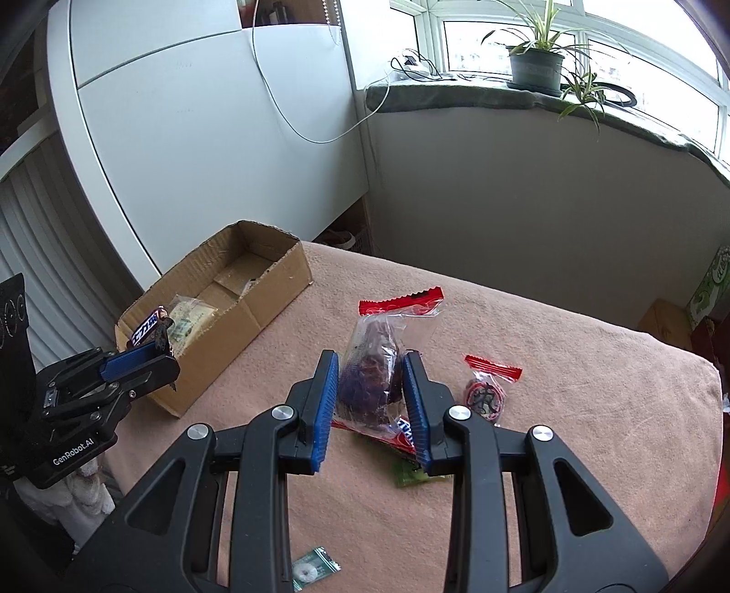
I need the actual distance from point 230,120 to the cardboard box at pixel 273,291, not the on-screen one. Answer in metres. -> 0.335
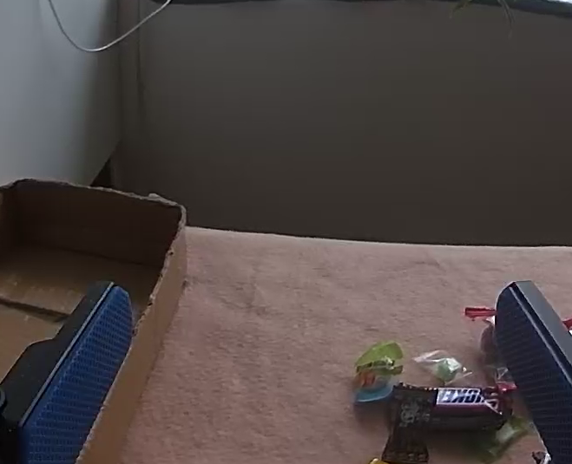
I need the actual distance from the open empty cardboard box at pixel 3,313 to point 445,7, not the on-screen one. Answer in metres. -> 0.738
